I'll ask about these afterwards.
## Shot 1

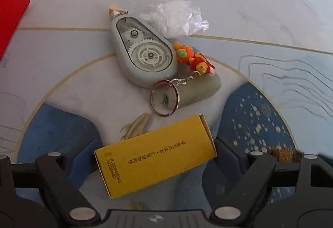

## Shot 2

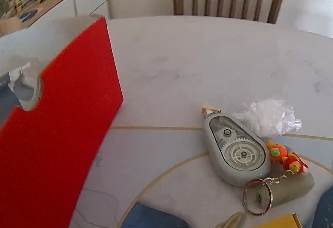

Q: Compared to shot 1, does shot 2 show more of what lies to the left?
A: yes
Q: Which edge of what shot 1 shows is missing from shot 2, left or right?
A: right
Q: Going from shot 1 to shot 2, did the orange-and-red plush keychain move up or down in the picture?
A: down
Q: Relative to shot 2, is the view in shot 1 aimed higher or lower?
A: lower
